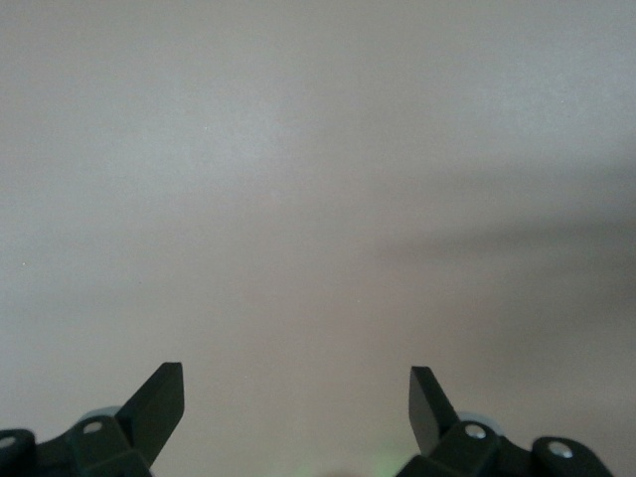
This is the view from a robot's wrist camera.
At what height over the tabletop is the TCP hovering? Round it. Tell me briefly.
To bring its tips level with the tabletop, the hand must descend 42 cm.
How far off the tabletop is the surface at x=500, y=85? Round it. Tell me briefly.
The surface at x=500, y=85 is 0 cm above the tabletop.
